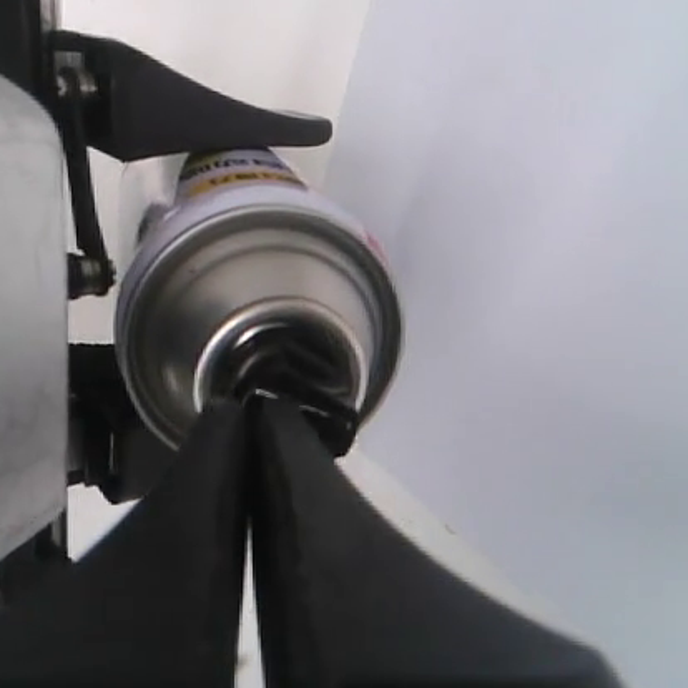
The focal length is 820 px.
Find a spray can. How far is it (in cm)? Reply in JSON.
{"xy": [248, 268], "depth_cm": 16.4}
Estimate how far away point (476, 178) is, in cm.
23.7
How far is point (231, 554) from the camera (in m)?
0.076
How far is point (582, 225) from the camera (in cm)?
20.9
